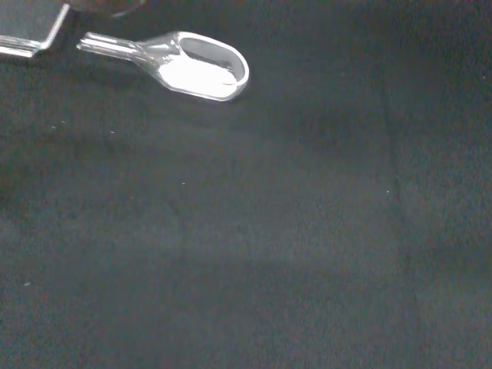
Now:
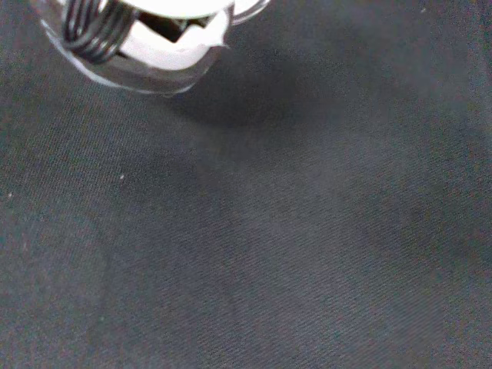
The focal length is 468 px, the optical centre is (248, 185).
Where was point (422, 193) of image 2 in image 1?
[346, 175]
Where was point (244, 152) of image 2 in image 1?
[244, 163]
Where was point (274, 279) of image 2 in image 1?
[264, 226]
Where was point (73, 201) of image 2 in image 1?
[159, 196]
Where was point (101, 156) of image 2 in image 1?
[169, 173]
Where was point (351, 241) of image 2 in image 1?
[306, 204]
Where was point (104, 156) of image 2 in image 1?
[171, 173]
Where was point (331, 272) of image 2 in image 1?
[295, 220]
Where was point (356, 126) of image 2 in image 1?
[306, 143]
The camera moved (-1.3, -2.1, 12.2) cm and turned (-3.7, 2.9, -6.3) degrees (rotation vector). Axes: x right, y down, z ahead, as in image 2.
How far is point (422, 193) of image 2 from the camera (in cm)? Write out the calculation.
In image 1: (346, 175)
Lens distortion: small
With the camera's turn undone = (346, 175) rotated by (3.7, -2.9, 6.3) degrees = (324, 154)
Shift in x = 324 - 422 = -98 px
Pixels from centre = 324 - 248 = 76 px
Depth = (focal length * move right - pixels from centre * move ahead) / shift = (468 * (-1.3) - 76 * 12.2) / (-98) = (-608.4 - 927.2) / (-98) = -1535.6 / (-98) = 15.7 cm
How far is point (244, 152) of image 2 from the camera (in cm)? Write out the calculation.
In image 1: (244, 163)
Lens distortion: small
With the camera's turn undone = (244, 163) rotated by (3.7, -2.9, 6.3) degrees = (224, 131)
Shift in y = 131 - 152 = -21 px
Pixels from centre = 131 - 185 = -54 px
Depth = (focal length * move down - pixels from centre * move ahead) / shift = (468 * (-2.1) - (-54) * 12.2) / (-21) = (-982.8 - (-658.8)) / (-21) = -324 / (-21) = 15.4 cm
